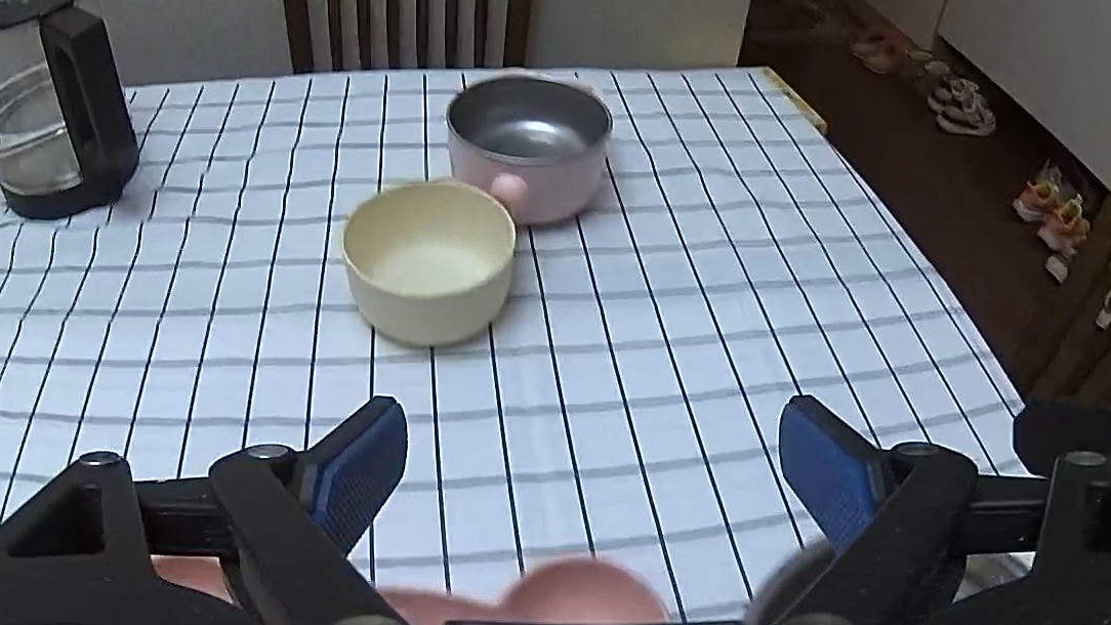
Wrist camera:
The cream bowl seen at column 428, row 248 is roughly 10.9 centimetres across.
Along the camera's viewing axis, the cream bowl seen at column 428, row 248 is 52.3 centimetres out.
